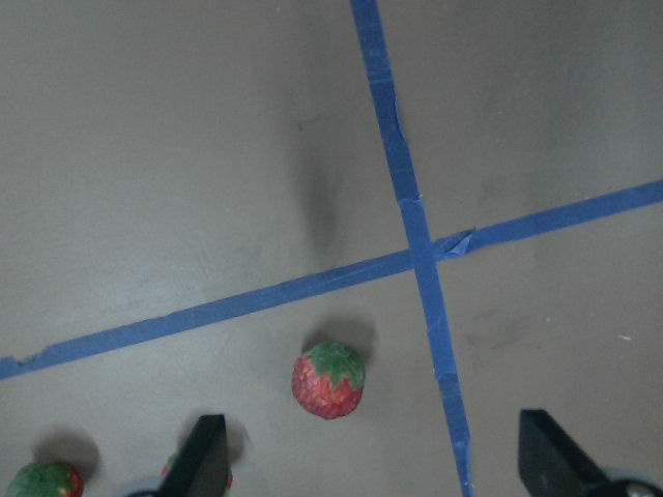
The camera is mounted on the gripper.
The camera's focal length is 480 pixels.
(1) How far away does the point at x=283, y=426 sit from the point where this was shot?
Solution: It's 23.2 centimetres away.
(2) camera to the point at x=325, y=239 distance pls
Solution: Around 20.7 centimetres.
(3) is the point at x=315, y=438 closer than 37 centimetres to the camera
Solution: Yes
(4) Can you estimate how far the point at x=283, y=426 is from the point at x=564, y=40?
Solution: I get 20.9 centimetres.
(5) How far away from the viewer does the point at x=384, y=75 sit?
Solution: Approximately 19.1 centimetres.
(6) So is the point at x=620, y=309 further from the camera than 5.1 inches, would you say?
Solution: Yes
